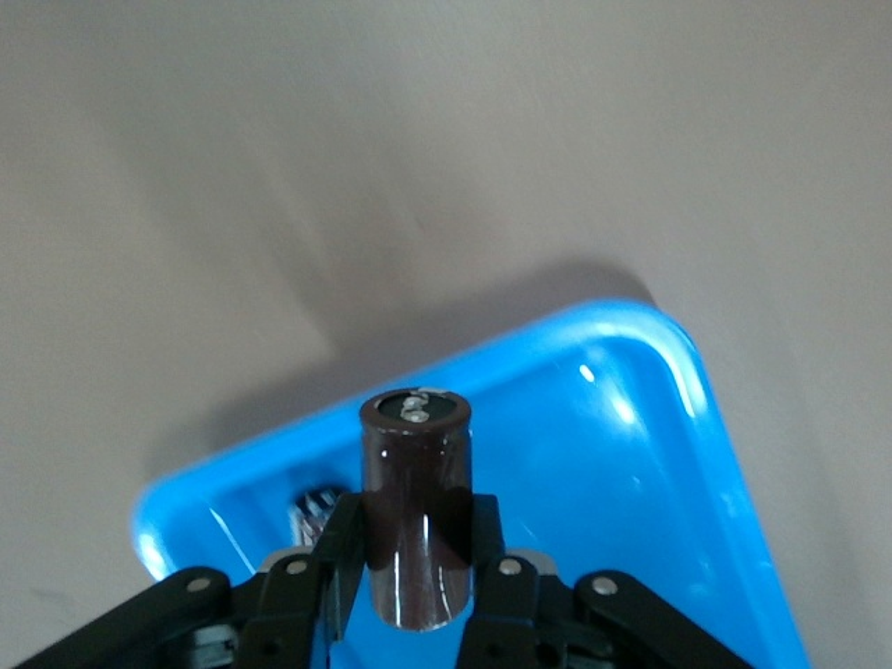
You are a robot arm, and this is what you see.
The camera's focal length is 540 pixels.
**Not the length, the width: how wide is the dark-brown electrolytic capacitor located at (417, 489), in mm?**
29 mm

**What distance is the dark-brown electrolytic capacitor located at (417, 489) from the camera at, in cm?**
14 cm

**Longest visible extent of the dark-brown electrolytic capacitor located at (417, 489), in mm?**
66 mm

